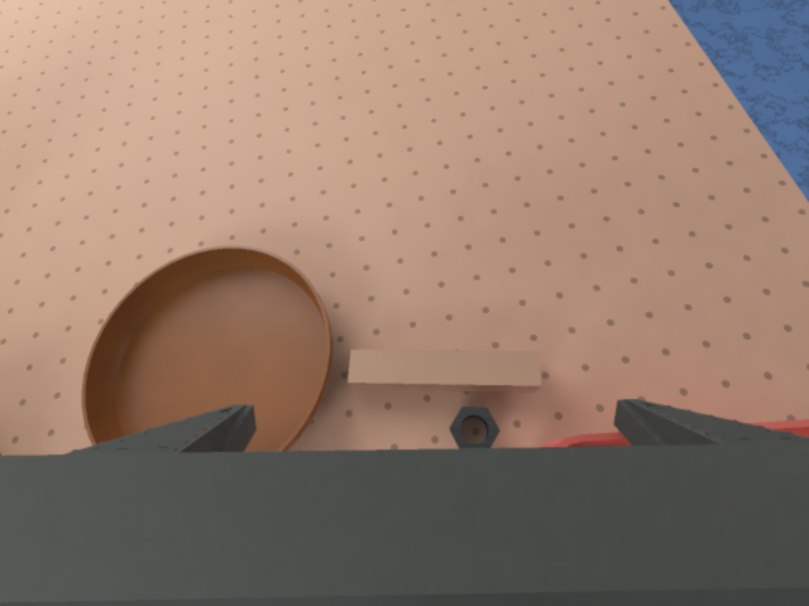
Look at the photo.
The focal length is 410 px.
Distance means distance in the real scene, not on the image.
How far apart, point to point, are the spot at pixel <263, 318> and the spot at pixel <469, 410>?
9.7 cm
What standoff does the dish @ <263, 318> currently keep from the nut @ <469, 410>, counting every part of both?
4.9 cm
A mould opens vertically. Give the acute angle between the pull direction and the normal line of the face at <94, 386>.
85°
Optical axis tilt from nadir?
23°
